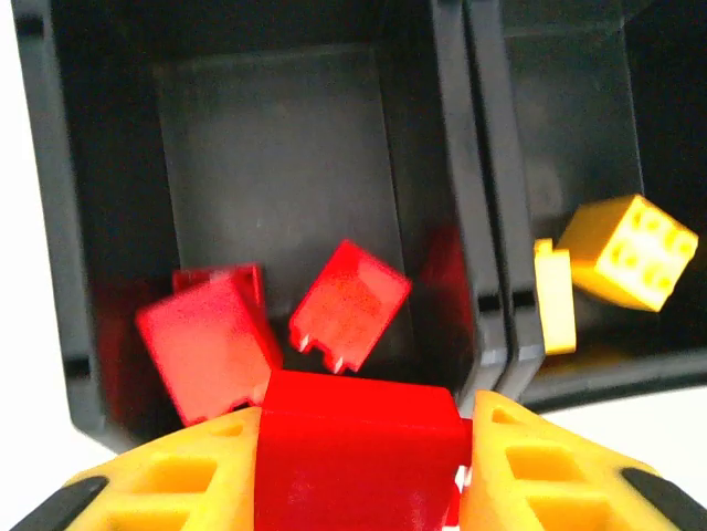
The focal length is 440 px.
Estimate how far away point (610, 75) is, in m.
0.205
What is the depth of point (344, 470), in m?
0.077
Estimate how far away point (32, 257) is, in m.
0.185
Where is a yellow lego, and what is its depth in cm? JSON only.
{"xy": [630, 249], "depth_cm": 16.5}
